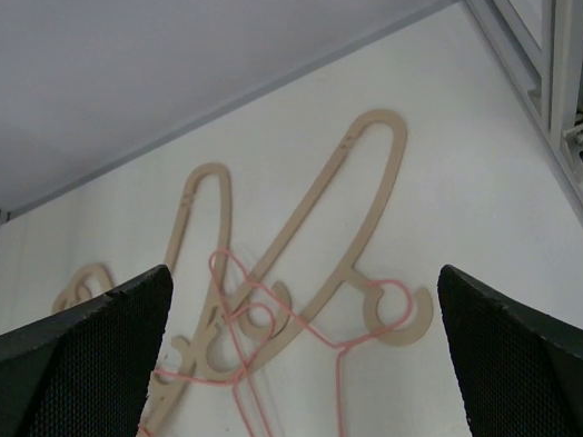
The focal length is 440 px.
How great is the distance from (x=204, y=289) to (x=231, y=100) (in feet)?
1.10

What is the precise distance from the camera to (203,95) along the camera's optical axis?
749 mm

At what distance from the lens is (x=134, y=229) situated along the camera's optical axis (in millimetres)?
746

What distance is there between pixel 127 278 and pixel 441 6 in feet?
2.10

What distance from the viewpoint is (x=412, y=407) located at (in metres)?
0.45

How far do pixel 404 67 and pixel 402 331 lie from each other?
0.37 metres

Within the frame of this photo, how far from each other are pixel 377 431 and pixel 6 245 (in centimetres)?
83.3

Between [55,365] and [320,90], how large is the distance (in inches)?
24.84

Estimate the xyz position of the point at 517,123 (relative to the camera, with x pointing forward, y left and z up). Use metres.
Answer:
(0.502, -0.270, 0.113)

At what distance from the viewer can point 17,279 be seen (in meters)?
0.85

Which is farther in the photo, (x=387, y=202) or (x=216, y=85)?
(x=216, y=85)

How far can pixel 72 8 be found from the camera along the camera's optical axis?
58.0cm

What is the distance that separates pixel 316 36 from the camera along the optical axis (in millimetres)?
672

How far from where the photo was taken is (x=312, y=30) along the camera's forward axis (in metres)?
0.66

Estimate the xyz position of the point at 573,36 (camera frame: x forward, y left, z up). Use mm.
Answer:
(296, -201, 130)

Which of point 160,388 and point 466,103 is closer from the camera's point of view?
point 466,103

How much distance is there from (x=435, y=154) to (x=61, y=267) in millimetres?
670

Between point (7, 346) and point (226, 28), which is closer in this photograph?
point (7, 346)

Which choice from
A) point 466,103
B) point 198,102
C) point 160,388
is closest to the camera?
point 466,103

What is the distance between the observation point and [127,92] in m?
0.72

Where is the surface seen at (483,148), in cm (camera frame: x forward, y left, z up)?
(51.1, -23.1, 8.4)

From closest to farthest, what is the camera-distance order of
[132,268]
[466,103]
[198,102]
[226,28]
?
[466,103] < [226,28] < [132,268] < [198,102]

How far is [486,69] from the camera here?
54.7cm
